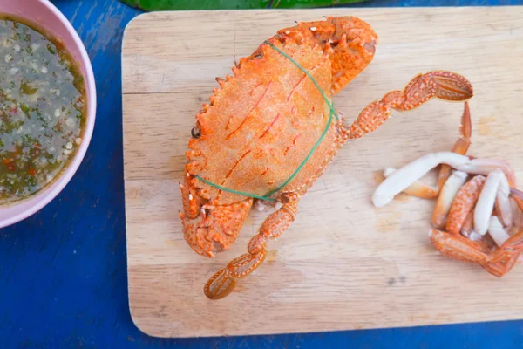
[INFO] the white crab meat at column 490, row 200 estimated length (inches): 1.5
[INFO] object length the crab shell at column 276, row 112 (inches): 5.0
